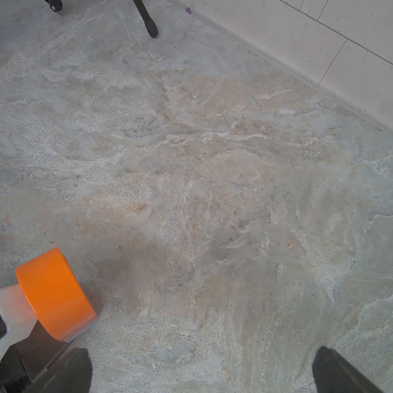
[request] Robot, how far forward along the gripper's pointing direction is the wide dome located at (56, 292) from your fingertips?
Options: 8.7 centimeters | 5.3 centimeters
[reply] 8.7 centimeters
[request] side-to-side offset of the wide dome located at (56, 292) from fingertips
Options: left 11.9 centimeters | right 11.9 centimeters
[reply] left 11.9 centimeters
